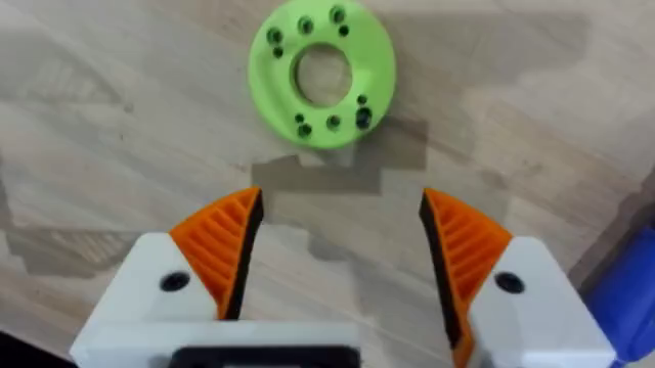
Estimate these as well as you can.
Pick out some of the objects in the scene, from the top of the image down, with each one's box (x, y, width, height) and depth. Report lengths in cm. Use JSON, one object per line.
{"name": "green plastic ring", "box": [249, 0, 147, 148], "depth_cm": 21.6}
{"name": "blue plastic object", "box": [585, 227, 70, 135], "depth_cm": 25.7}

